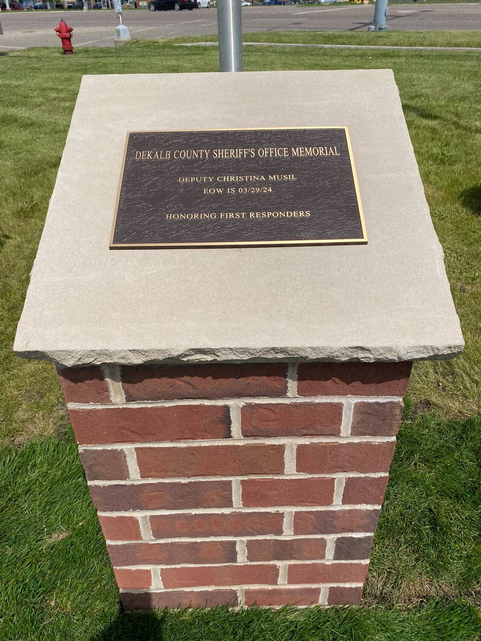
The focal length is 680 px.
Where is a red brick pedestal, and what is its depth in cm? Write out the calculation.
Position in the image: (238, 477)
Endpoints: (87, 475), (387, 477)
Size in the image = √((387 - 87)² + (477 - 475)²) = 300 px
Real size ≈ 40.6 cm
Depth = focal length · real size / size in the image = 680 · 40.6 / 300 = 92.0 cm
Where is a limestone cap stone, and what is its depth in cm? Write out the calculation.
Position in the image: (238, 280)
Endpoints: (39, 245), (433, 236)
Size in the image = √((433 - 39)² + (245 - 236)²) = 394 px
Real size ≈ 49.1 cm
Depth = focal length · real size / size in the image = 680 · 49.1 / 394 = 84.7 cm
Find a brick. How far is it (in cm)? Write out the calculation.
Position in the image: (203, 381)
Endpoints: (122, 383), (287, 379)
Size in the image = √((287 - 122)² + (383 - 379)²) = 165 px
Real size ≈ 20.3 cm
Depth = focal length · real size / size in the image = 680 · 20.3 / 165 = 83.7 cm
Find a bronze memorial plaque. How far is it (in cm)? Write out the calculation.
Position in the image: (238, 188)
Endpoints: (119, 192), (358, 186)
Size in the image = √((358 - 119)² + (192 - 186)²) = 239 px
Real size ≈ 31.8 cm
Depth = focal length · real size / size in the image = 680 · 31.8 / 239 = 90.5 cm
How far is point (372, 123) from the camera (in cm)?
95.1
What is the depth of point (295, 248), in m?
0.866
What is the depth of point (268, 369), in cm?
83.3
